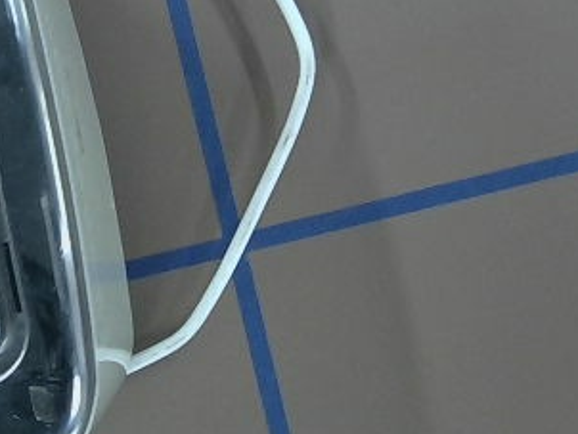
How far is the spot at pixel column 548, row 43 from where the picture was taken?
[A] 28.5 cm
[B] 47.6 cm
B
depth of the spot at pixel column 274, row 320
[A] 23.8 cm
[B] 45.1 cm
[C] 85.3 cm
B
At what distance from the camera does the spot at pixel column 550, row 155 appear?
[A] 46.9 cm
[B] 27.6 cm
A
